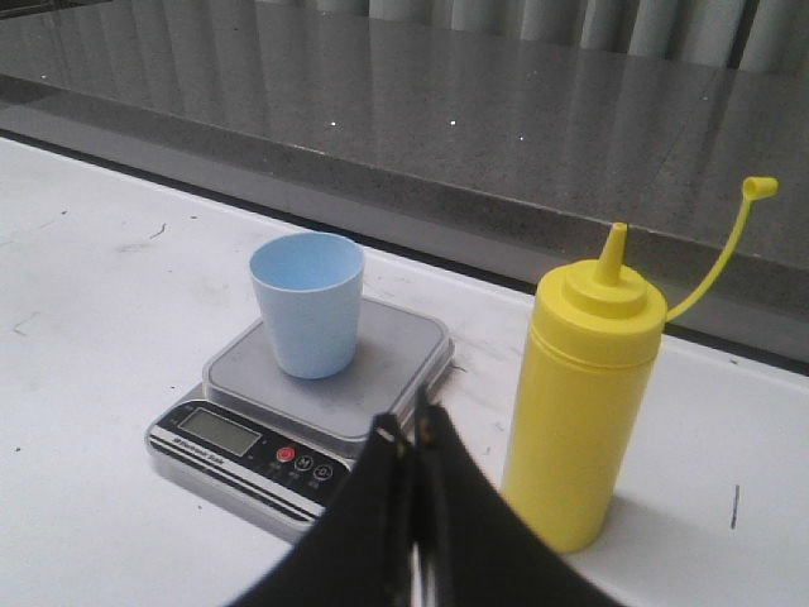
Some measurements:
From the camera's view, a person staring at the yellow bottle at x=599, y=316 hears 'look at the cup'. Which way do they turn, left or right?
A) left
B) right
Answer:
A
Along the camera's left-right direction, which way would the yellow bottle at x=599, y=316 have to move to get closer to the cup: left or right?
A) left
B) right
Answer:
A
I want a half-size crop that includes the part of the scale at x=262, y=441. Which half do I discard, right or left?
A) right
B) left
Answer:
A
In a depth map where nearer surfaces are rendered brighter, which of the cup or the yellow bottle at x=599, y=316 would appear brighter?
A) the yellow bottle
B) the cup
Answer:
A
